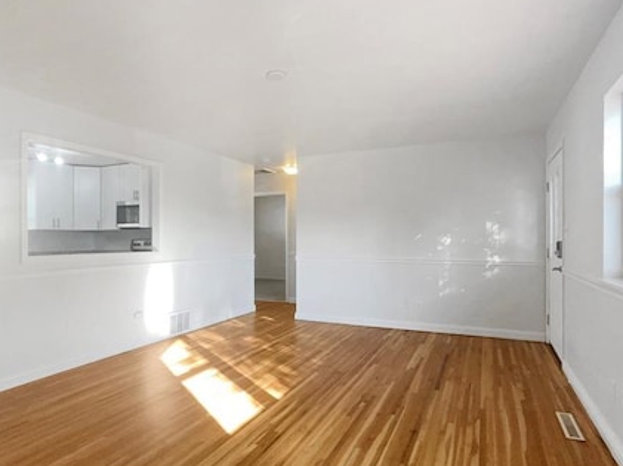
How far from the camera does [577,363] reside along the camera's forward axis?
10.0 feet

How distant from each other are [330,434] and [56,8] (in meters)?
2.95

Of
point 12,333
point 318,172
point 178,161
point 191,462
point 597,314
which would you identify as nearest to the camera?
point 191,462

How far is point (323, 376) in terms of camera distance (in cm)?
343

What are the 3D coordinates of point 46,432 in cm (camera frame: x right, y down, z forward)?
(-172, 131, 239)

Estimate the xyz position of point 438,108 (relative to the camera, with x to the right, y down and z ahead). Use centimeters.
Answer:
(126, -122, 381)

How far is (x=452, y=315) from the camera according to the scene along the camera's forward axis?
509 centimetres

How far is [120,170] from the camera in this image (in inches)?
219

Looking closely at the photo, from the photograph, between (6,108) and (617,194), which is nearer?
(617,194)

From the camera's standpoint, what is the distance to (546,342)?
4.53 m

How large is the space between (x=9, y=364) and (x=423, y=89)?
13.9ft

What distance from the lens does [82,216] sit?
5691 millimetres

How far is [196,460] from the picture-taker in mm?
2089

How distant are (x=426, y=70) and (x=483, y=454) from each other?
262 centimetres

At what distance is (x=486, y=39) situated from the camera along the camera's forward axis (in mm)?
2467

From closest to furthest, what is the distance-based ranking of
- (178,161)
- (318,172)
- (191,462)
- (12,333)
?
(191,462)
(12,333)
(178,161)
(318,172)

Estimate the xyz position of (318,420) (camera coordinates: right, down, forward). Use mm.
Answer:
(50, 1299, 2563)

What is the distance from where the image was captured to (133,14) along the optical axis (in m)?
2.15

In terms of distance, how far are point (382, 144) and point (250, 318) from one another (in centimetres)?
337

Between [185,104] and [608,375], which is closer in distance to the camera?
[608,375]

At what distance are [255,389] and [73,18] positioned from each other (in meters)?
2.85

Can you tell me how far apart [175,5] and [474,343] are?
14.7 feet
